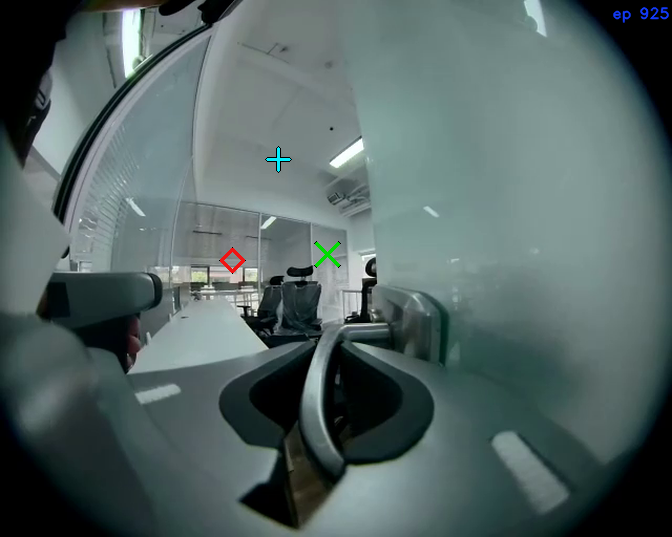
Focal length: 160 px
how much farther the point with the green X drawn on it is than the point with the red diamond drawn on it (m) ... 1.4
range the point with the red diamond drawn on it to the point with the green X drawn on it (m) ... 2.3
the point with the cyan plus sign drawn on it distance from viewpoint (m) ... 3.2
